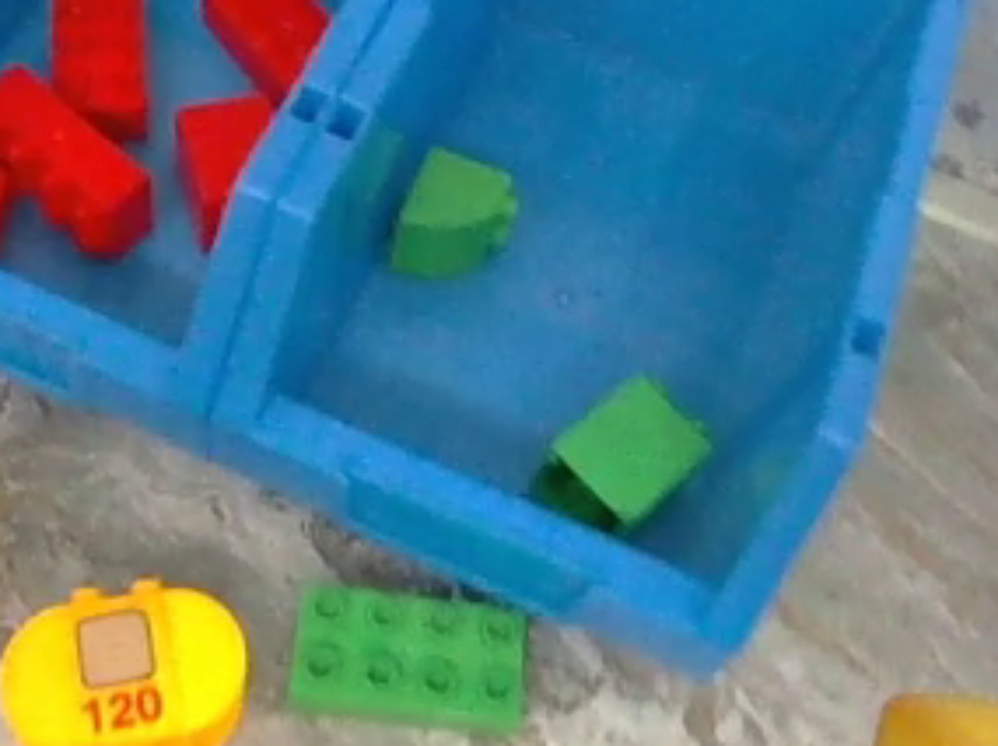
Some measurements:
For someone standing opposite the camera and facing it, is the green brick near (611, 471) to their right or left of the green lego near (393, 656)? left
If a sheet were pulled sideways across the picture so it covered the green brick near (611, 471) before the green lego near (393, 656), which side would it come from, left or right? right
